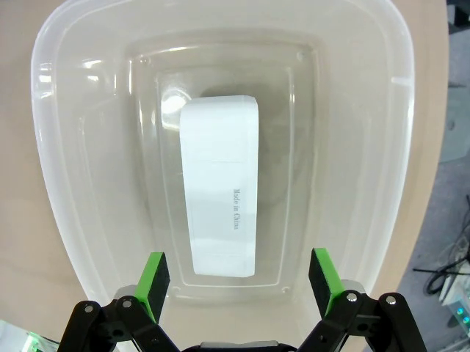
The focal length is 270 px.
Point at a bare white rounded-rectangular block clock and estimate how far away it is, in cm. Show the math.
Location: (219, 183)
Edges: (183, 186), (257, 186)
Apparent span = 257 - 183 = 74 px
Physical span ≈ 4.6 cm
Depth = focal length · physical span / apparent span = 270 · 4.6 / 74 = 16.8 cm
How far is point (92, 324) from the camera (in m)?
0.08
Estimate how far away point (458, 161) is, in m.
1.16
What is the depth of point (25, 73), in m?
0.20
